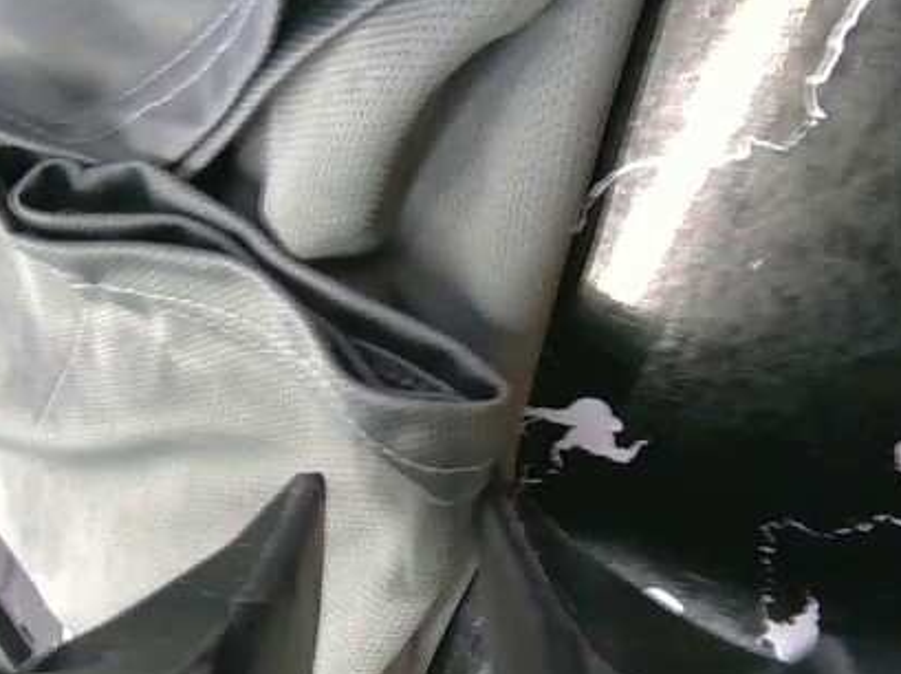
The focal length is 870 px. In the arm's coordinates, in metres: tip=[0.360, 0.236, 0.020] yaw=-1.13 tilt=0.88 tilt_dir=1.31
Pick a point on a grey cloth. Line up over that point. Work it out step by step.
Grey cloth: at (241, 117)
Where the gripper would land: (399, 491)
Error right in the image ~ -0.031 m
Error up in the image ~ 0.061 m
Image right, in the arm's axes = (cos(yaw), sin(yaw)) = (cos(-1.13), sin(-1.13)) = (0.427, -0.904)
Image up, in the arm's axes = (-sin(yaw), cos(yaw)) = (0.904, 0.427)
Move = error right * image right + error up * image up = -0.031 * (0.427, -0.904) + 0.061 * (0.904, 0.427) = (0.042, 0.054) m
Target = tip + move = (0.360, 0.236) + (0.042, 0.054) = (0.402, 0.290) m
Length of the move = sqrt(0.042**2 + 0.054**2) = 0.068 m
Lined up already (within 0.02 m)? 0.068 >= 0.02, so no
